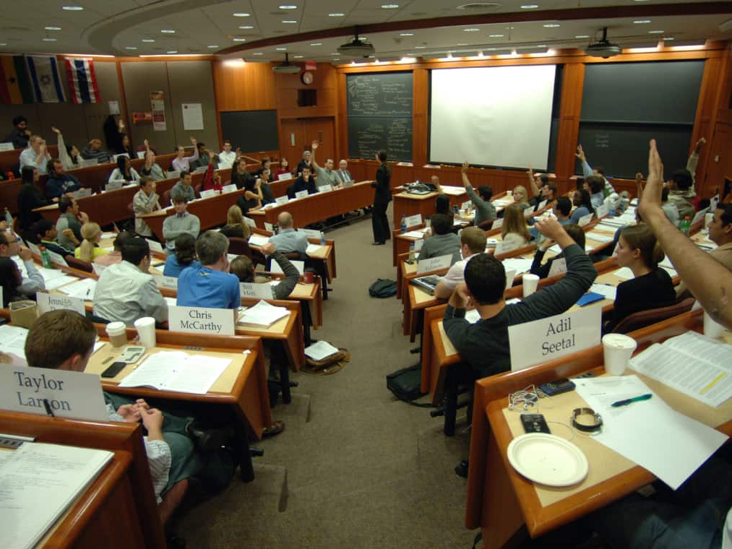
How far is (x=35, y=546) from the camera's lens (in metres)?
1.20

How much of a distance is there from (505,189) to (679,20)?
16.7 ft

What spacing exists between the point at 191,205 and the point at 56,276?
12.5 ft

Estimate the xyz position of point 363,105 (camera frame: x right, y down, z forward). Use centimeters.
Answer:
(-8, -459, 1266)

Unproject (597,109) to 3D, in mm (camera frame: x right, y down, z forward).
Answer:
(4677, -3329, 9432)

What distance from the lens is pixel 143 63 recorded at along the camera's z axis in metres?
10.7

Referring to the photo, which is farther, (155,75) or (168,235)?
(155,75)

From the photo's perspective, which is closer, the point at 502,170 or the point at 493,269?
the point at 493,269

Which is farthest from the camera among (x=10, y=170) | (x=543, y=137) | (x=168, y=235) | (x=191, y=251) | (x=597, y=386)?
(x=543, y=137)

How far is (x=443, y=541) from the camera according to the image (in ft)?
7.80

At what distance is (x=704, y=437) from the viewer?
1.53m

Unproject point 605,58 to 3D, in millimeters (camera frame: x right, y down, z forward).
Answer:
(4611, -4158, 9018)

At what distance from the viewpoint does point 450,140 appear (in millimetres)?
11419

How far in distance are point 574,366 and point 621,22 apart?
20.1 ft

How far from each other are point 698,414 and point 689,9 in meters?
5.79

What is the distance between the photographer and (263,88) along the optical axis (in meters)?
11.9

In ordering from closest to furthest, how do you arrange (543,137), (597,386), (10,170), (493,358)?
1. (597,386)
2. (493,358)
3. (10,170)
4. (543,137)

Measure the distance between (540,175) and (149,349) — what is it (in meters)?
6.99

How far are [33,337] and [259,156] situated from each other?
10.9 m

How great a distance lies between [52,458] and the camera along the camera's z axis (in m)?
1.48

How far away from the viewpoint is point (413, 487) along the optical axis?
274 centimetres

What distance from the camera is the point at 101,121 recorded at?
1052 cm
